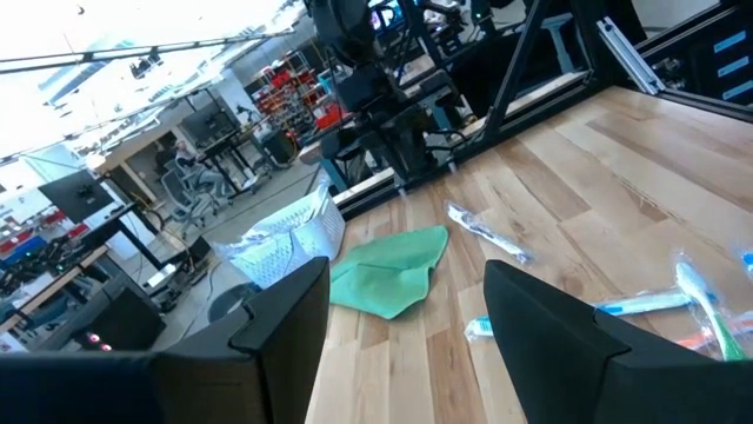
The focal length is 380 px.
side shift to align with the toothbrush located at (691, 283) (centimeters; count right as positive) = 21.9
range to the toothbrush located at (691, 283) (centimeters) = 27.7
the toothbrush located at (691, 283) vertical alignment error from the gripper axis, hand camera (centimeters; use signs: + is down) = 8.6
